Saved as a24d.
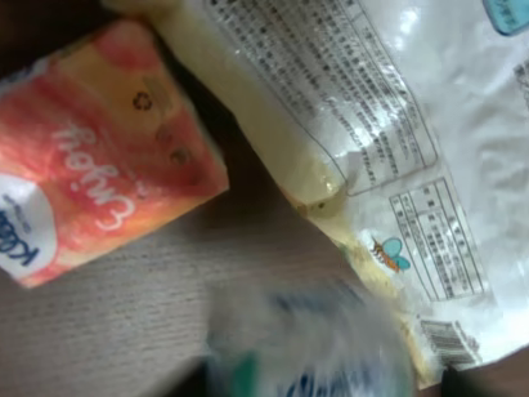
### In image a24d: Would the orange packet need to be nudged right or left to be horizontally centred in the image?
right

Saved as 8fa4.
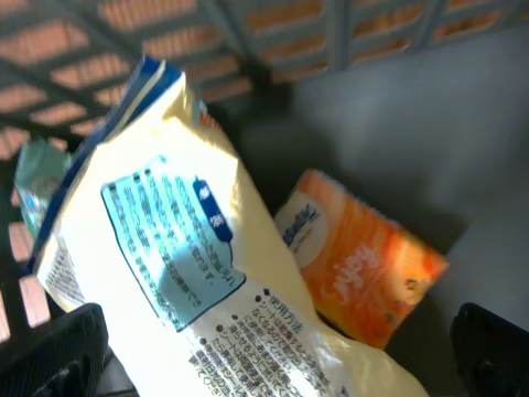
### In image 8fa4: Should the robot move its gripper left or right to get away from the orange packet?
left

